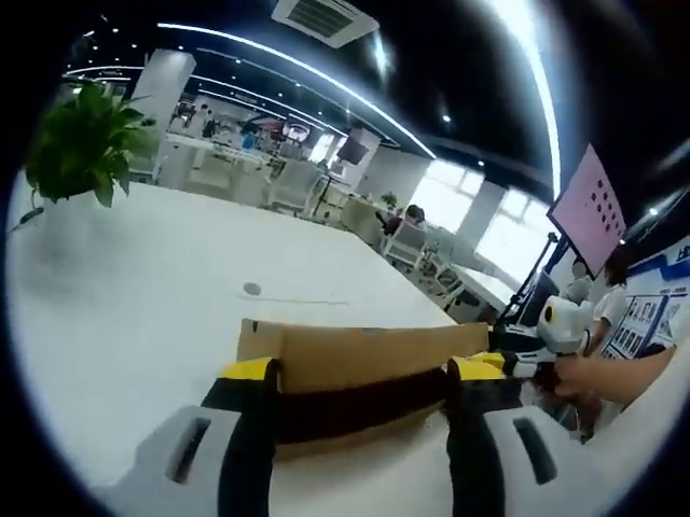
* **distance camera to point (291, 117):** 8.8 feet.
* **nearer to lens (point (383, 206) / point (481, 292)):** Point (481, 292).
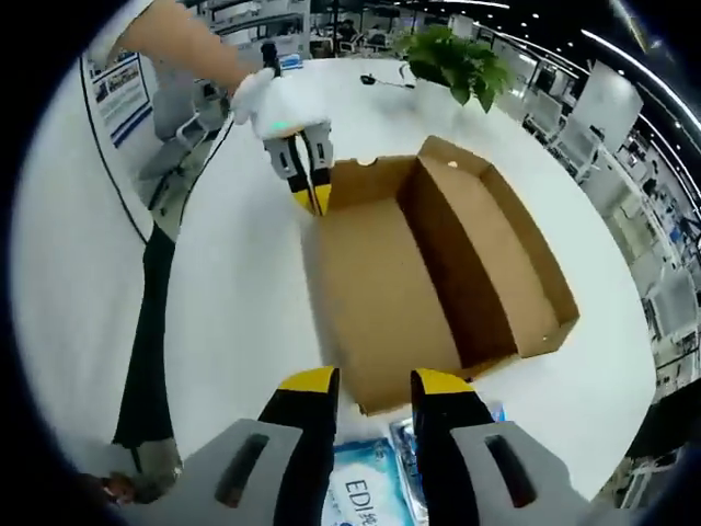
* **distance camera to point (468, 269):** 0.8 feet.
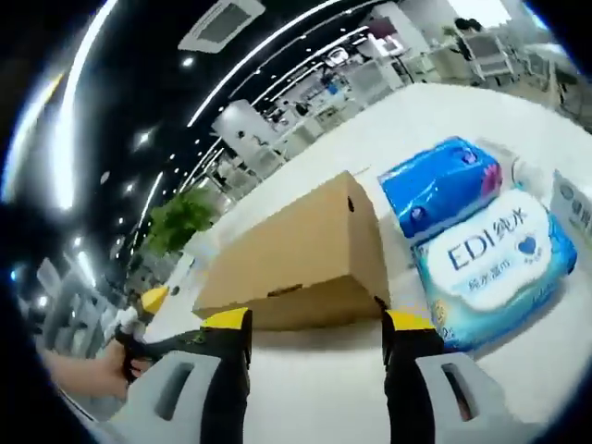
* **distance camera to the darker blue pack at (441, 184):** 0.5 feet.
